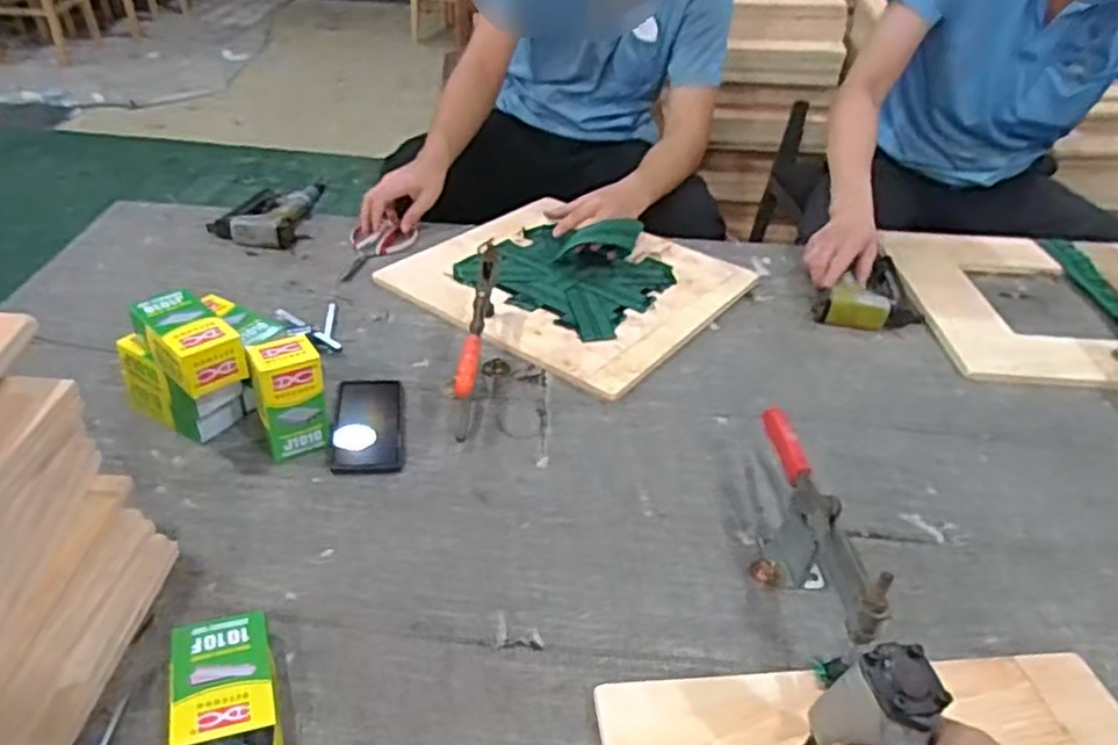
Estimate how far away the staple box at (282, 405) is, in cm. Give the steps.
Edges: (278, 338), (300, 455)
True size across the line of sight ≈ 12.8 cm
Size in the image = √((300 − 278)² + (455 − 338)²) = 119 px
Focal length ≈ 750 px
Distance from the camera = focal length × true size / size in the image = 750 × 12.8 / 119 = 80.7 cm
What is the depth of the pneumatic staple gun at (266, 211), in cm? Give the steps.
Edges: (206, 227), (312, 212)
True size across the line of sight ≈ 17.7 cm
Size in the image = √((312 − 206)² + (227 − 212)²) = 107 px
Distance from the camera = focal length × true size / size in the image = 750 × 17.7 / 107 = 124.1 cm
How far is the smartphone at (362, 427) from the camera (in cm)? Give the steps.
Edges: (367, 380), (367, 473)
True size across the line of sight ≈ 10.8 cm
Size in the image = 473 − 380 = 93 px
Distance from the camera = focal length × true size / size in the image = 750 × 10.8 / 93 = 87.1 cm
